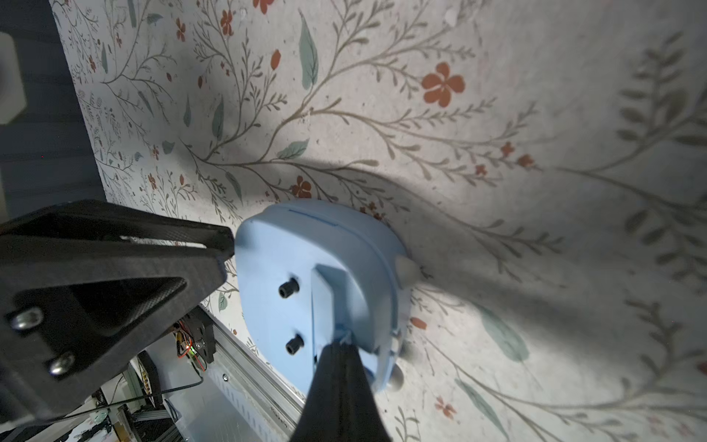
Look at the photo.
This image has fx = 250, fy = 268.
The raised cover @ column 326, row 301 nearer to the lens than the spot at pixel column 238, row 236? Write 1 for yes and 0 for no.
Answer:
1
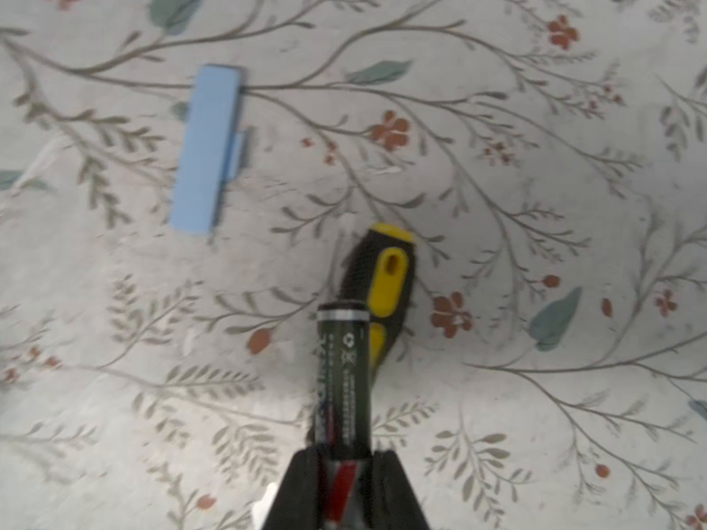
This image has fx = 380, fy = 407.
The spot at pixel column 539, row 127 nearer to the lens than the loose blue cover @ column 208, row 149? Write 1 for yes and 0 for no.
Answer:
0
